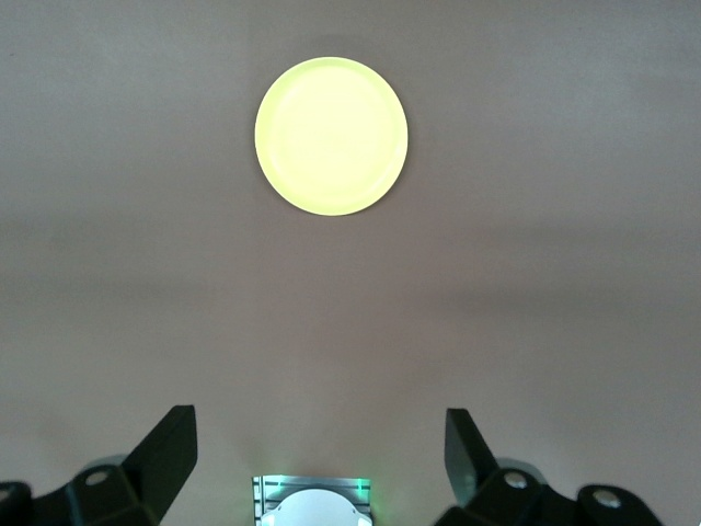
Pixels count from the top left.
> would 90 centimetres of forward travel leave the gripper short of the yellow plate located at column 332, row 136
nope
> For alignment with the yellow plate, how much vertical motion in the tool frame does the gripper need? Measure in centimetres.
17.5 centimetres up
